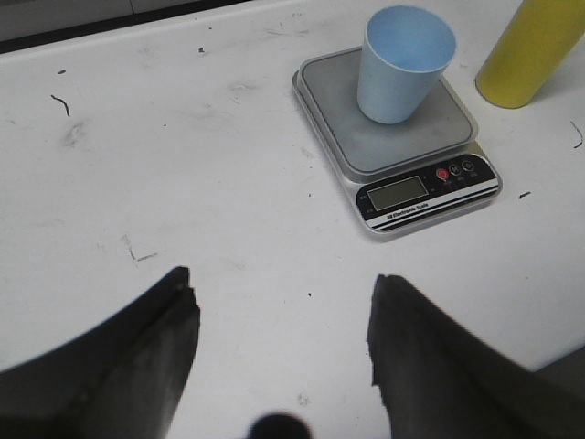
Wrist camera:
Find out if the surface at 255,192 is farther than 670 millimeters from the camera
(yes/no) No
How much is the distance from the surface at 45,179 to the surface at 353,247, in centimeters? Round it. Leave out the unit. 29
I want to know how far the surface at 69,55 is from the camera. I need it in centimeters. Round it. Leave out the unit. 49
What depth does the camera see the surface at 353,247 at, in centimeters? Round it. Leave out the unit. 41
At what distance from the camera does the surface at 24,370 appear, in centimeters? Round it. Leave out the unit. 7
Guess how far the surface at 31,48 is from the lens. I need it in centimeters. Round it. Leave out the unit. 49
